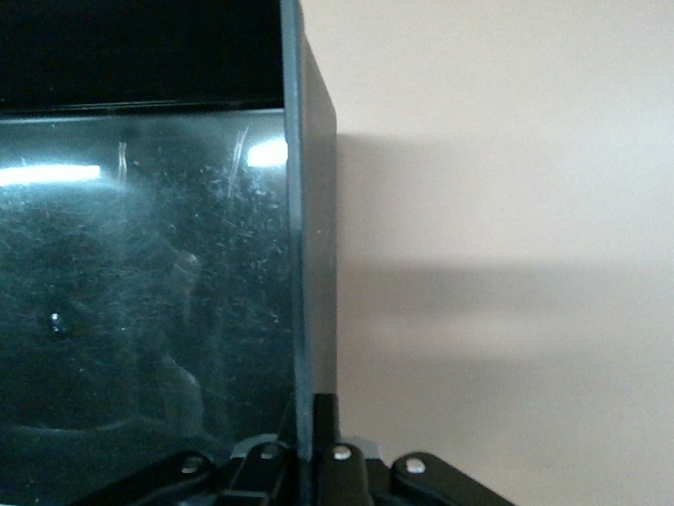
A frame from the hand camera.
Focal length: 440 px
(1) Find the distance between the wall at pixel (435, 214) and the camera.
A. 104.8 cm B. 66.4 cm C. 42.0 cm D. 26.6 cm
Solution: D.
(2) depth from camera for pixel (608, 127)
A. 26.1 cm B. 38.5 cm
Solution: A.
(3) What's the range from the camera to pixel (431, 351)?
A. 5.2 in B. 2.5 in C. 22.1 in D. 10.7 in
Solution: D.
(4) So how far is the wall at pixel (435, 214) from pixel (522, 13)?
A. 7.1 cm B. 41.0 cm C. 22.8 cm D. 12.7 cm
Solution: D.
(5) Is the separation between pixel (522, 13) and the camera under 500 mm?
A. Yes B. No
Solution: A.
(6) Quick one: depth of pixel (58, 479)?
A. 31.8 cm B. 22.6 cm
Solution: B.
